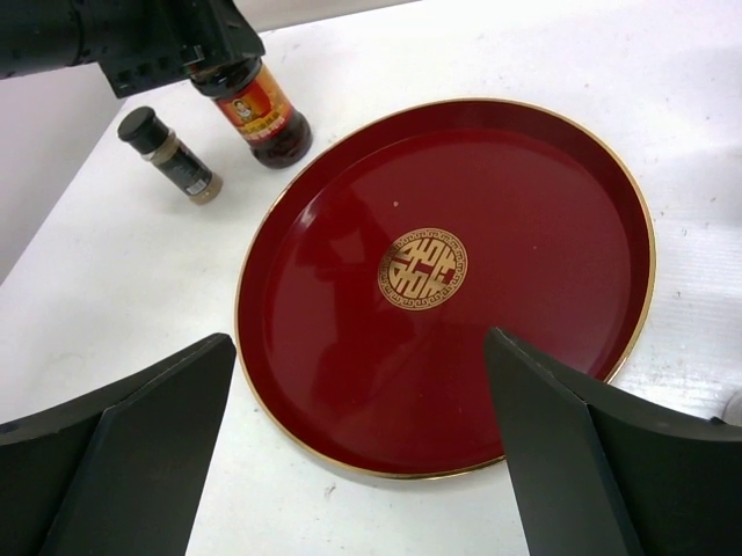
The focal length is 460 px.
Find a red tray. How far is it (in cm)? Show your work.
Position in the image: (522, 209)
Edges: (266, 410), (618, 157)
Size in pixels = √((618 - 266)² + (410 - 157)²) = 433 px
Actual size ≈ 29.2 cm
Distance from the camera = focal length · actual size / size in pixels = 460 · 29.2 / 433 = 31.0 cm
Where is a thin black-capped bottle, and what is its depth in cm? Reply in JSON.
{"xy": [172, 154], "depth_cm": 43.8}
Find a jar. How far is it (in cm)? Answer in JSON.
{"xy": [261, 116], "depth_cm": 41.6}
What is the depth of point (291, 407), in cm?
32.4
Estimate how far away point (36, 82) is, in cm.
64.6
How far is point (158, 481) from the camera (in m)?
0.097
